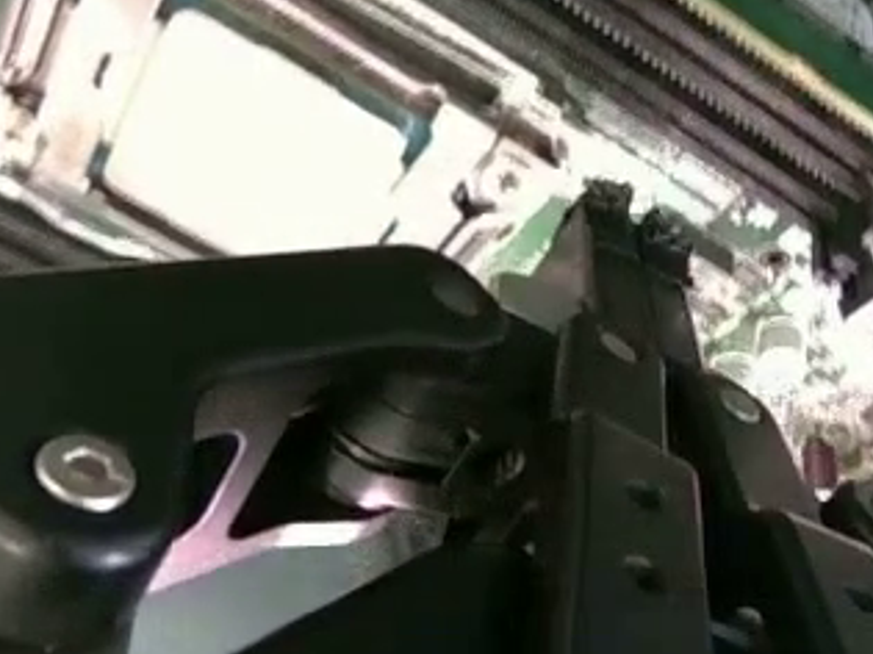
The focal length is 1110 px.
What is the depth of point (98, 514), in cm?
7.0
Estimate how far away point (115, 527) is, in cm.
7.0
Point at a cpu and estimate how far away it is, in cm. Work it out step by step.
Position in the image: (267, 126)
Opposite edges: (137, 94), (385, 218)
Size in the image = sqrt((385 - 137)^2 + (218 - 94)^2) = 277 px
Real size ≈ 4.2 cm
Depth = focal length * real size / size in the image = 1110 * 4.2 / 277 = 16.8 cm
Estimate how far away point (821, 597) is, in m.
0.088
